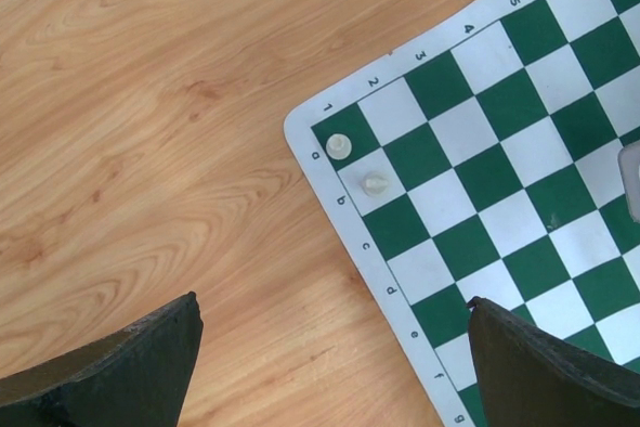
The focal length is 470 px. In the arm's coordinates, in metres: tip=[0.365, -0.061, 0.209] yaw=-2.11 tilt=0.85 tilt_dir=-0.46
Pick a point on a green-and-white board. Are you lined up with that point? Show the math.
Green-and-white board: at (491, 116)
Going straight down, the gripper lands at: (360, 261)
Error right in the image ≈ 0.091 m
Error up in the image ≈ 0.103 m
Image right, in the arm's axes = (cos(yaw), sin(yaw)) = (cos(-2.11), sin(-2.11)) = (-0.513, -0.858)
Image up, in the arm's axes = (-sin(yaw), cos(yaw)) = (0.858, -0.513)
Move = error right × image right + error up × image up = 0.091 × (-0.513, -0.858) + 0.103 × (0.858, -0.513) = (0.042, -0.131) m
Goal = tip + move = (0.365, -0.061) + (0.042, -0.131) = (0.407, -0.192) m
Distance to move = √(0.042² + (-0.131)²) = 0.138 m
Lined up (within 0.02 m)? 0.138 ≥ 0.02, so no
